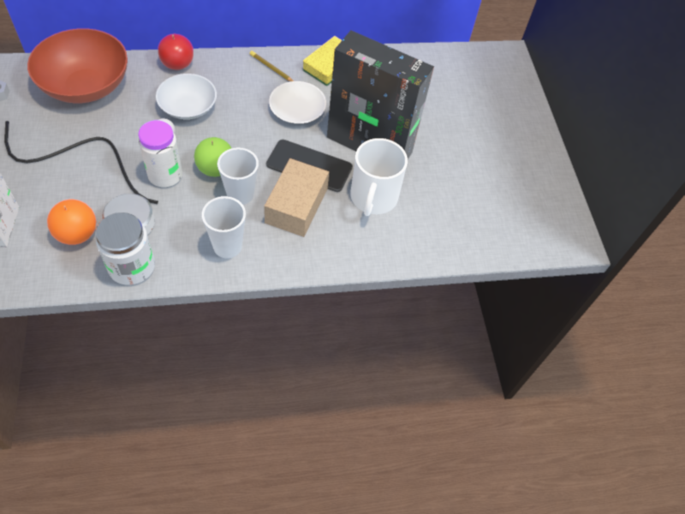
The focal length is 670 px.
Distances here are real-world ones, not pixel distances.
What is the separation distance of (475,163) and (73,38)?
33.52 inches

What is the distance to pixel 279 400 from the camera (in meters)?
1.761

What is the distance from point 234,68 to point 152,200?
14.76 inches

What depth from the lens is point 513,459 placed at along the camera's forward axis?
5.667ft

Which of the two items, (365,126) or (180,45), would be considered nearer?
(365,126)

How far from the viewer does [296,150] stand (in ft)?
4.269

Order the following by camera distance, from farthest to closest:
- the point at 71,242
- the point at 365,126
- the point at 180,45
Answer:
the point at 180,45 > the point at 365,126 > the point at 71,242

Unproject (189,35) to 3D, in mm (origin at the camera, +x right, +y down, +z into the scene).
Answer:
(-413, -598, 1815)

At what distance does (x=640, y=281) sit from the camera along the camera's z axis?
204.6 centimetres

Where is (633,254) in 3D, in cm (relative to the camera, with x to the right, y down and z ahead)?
(51.2, -0.5, 118.3)

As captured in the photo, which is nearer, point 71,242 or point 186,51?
point 71,242

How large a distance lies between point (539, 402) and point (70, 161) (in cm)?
131.2

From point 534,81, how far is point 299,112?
0.527 meters

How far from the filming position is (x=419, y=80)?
111.9 centimetres

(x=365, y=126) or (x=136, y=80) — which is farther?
(x=136, y=80)

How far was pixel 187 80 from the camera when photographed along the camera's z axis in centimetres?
135.6

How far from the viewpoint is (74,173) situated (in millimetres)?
1241

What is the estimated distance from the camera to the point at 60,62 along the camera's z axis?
1.363m

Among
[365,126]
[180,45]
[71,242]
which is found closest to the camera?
[71,242]

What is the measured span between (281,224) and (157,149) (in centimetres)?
24.9

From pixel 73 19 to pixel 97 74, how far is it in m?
0.470

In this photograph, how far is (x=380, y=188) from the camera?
1.178 metres

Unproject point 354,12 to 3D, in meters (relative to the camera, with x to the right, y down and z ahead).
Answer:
(0.034, -0.662, 1.819)
